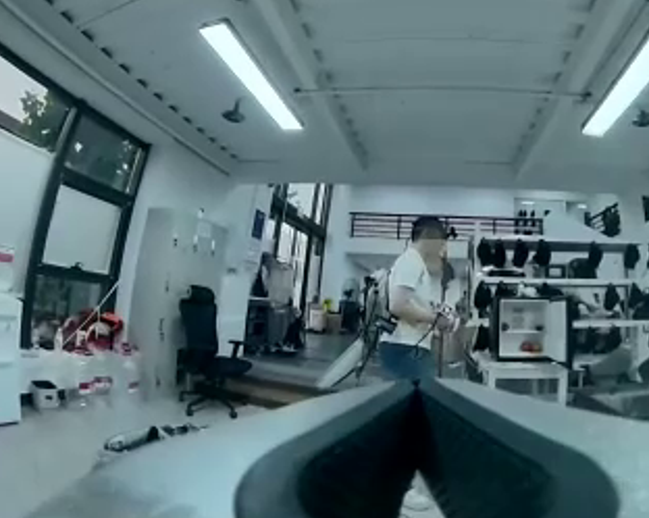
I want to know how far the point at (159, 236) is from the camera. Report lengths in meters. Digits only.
2.959

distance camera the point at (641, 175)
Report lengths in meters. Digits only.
2.369

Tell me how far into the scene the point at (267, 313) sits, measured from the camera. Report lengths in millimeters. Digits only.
4698

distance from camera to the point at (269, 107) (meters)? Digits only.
2.155

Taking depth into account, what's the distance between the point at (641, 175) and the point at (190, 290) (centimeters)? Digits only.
509.8

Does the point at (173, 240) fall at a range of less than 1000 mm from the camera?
no

